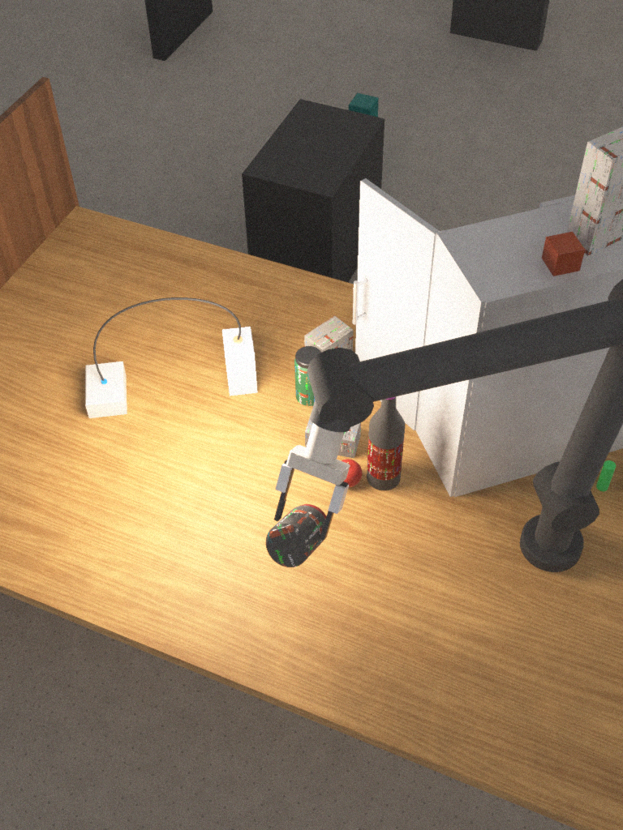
Question: checking depth order, the jar at pixel x=296, y=536 or the bottle at pixel x=385, y=447 nearer the camera?
Answer: The jar is closer.

Question: Find the distance between the cube at pixel x=563, y=254 and the camera. Use metres.
Answer: I'd estimate 1.79m.

Question: Depth estimate for the cylinder at pixel x=606, y=476, please. Use metres.
Answer: Depth: 2.20m.

Question: How far do you reckon the cylinder at pixel x=606, y=476 is from the bottle at pixel x=385, y=447? Use metres.
Answer: ~0.49m

Question: depth from camera for the spot at x=170, y=392
Use metres.
Answer: About 2.45m.

